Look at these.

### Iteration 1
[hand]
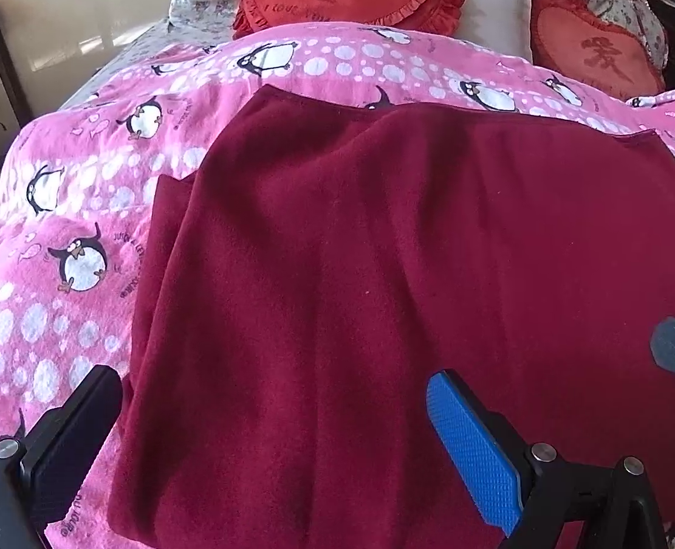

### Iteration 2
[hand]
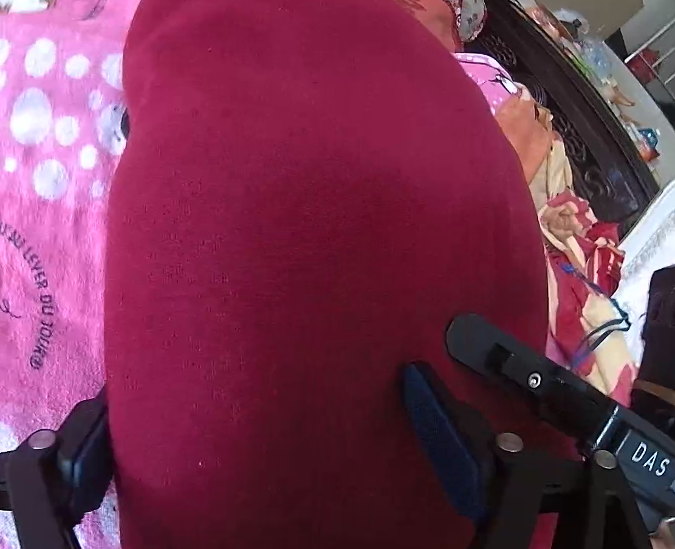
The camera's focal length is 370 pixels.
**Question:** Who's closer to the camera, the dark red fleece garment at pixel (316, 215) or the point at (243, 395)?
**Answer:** the point at (243, 395)

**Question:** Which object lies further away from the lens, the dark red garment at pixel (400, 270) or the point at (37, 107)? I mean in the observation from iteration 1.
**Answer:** the point at (37, 107)

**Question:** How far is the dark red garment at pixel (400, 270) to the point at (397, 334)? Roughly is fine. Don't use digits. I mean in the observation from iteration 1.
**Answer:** four centimetres

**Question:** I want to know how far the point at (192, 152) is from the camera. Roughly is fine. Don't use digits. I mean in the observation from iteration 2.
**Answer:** nine centimetres

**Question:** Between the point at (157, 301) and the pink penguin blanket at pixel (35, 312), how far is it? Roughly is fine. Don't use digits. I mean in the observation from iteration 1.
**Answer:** nine centimetres

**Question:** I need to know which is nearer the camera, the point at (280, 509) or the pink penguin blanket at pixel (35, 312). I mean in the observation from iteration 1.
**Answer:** the point at (280, 509)

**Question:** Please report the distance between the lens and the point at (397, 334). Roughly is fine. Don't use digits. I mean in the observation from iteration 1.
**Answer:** seventeen centimetres

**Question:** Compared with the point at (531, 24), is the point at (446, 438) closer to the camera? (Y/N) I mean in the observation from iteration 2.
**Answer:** Y

